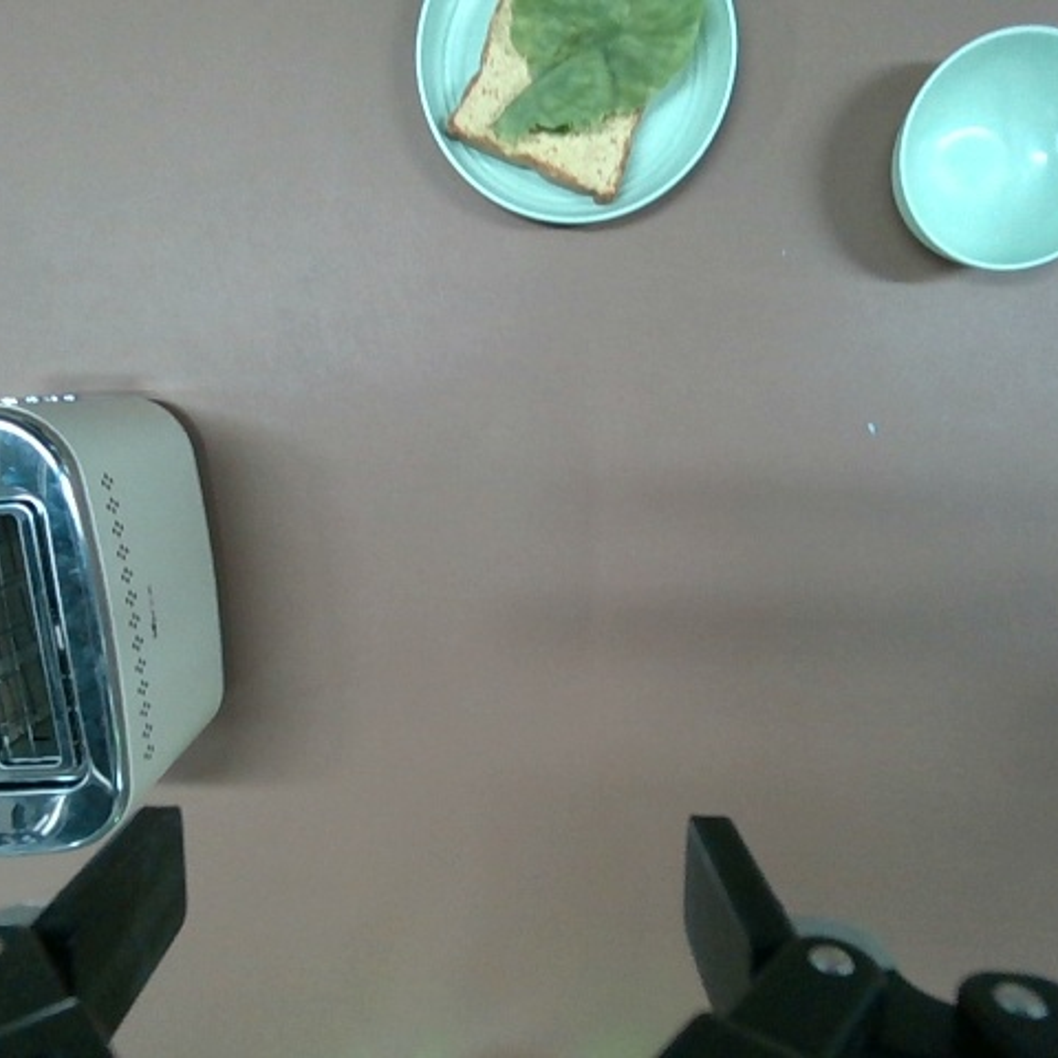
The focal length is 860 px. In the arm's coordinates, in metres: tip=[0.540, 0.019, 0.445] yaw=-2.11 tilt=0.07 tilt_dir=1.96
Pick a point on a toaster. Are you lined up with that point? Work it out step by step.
Toaster: pixel (20, 622)
Where the gripper would land: (503, 533)
Error right in the picture ≈ -0.263 m
Error up in the picture ≈ -0.026 m
Picture right, in the arm's axes = (cos(yaw), sin(yaw)) = (cos(-2.11), sin(-2.11)) = (-0.513, -0.858)
Picture up, in the arm's axes = (-sin(yaw), cos(yaw)) = (0.858, -0.513)
Move = error right × picture right + error up × picture up = -0.263 × (-0.513, -0.858) + (-0.026) × (0.858, -0.513) = (0.113, 0.239) m
New position = tip + move = (0.540, 0.019) + (0.113, 0.239) = (0.653, 0.258) m
Length of the move = √(0.113² + 0.239²) = 0.264 m
Lined up (within 0.02 m)? 0.264 ≥ 0.02, so no
